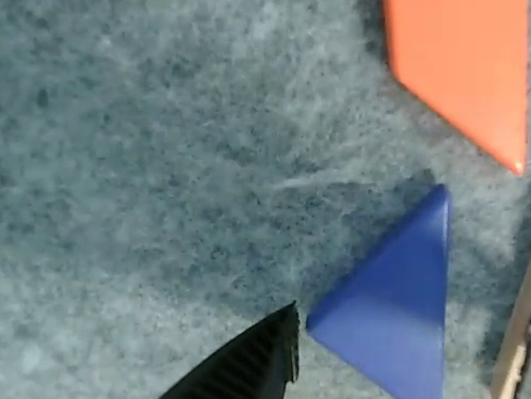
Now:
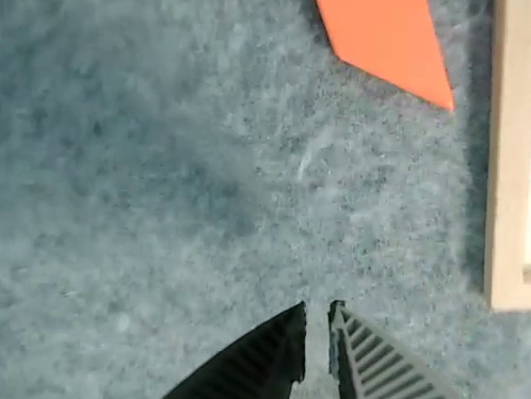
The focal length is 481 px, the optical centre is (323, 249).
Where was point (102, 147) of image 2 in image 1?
[45, 124]
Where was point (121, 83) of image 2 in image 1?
[88, 44]
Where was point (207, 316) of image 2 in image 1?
[146, 361]
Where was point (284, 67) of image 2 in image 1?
[318, 74]
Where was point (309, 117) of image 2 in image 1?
[336, 144]
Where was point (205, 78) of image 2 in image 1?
[209, 64]
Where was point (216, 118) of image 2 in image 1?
[213, 120]
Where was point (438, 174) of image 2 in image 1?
[475, 244]
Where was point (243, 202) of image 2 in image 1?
[226, 231]
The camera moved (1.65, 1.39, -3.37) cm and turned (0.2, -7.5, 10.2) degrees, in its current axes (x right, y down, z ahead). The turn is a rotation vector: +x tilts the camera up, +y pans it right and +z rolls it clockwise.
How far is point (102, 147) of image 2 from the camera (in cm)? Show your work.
In image 1: (45, 124)
Lens distortion: small
With the camera's turn undone = (45, 124) rotated by (-0.2, 7.5, -10.2) degrees = (107, 176)
Shift in y = 176 - 147 = 29 px
Pixels from centre = 176 - 249 = -73 px
Depth = (focal length * move down - pixels from centre * move ahead) / shift = (481 * 1.39 - (-73) * (-3.37)) / 29 = (668.59 - 246.01) / 29 = 422.58 / 29 = 14.6 cm
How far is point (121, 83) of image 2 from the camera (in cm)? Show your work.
In image 1: (88, 44)
Lens distortion: small
With the camera's turn undone = (88, 44) rotated by (-0.2, 7.5, -10.2) degrees = (132, 94)
Shift in x = 132 - 121 = 11 px
Pixels from centre = 132 - 323 = -191 px
Depth = (focal length * move right - pixels from centre * move ahead) / shift = (481 * 1.65 - (-191) * (-3.37)) / 11 = (793.65 - 643.67) / 11 = 149.98 / 11 = 13.6 cm
